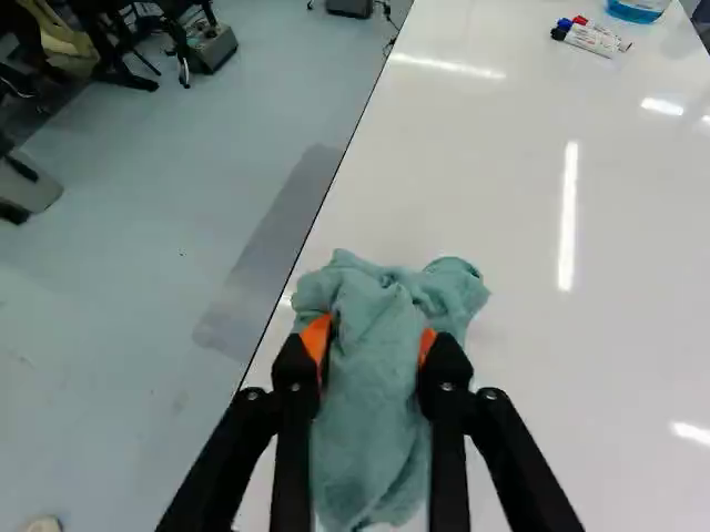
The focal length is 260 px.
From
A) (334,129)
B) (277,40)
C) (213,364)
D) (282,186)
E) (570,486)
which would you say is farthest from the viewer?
(277,40)

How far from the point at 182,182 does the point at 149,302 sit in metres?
0.663

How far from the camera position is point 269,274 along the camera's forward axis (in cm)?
115.4

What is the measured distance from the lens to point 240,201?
1.325 meters

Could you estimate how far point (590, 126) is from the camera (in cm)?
38.8

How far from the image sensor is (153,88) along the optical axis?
1721 millimetres

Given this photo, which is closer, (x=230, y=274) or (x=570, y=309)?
(x=570, y=309)

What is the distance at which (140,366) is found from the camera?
3.313 feet

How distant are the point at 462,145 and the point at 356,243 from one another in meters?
0.217

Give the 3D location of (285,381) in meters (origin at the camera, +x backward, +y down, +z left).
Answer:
(-0.123, 0.049, 0.037)

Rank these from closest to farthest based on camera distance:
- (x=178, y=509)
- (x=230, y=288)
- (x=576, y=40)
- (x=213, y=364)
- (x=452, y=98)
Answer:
(x=178, y=509) < (x=452, y=98) < (x=576, y=40) < (x=213, y=364) < (x=230, y=288)

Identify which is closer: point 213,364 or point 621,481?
point 621,481

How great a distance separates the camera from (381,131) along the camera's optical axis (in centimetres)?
38.6

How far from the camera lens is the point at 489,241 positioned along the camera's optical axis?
311 mm

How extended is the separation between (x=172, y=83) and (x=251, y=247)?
1.499 m

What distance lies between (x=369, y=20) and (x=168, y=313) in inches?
97.35

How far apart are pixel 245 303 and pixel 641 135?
1206 mm

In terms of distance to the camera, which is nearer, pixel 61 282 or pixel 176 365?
pixel 176 365

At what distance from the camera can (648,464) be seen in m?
0.216

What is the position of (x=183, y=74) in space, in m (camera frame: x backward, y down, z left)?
(-1.668, -1.293, 1.163)

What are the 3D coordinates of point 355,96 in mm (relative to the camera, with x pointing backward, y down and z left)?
(-1630, -1107, 58)

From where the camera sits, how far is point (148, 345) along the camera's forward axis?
3.424ft

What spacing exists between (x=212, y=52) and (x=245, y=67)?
0.205 meters
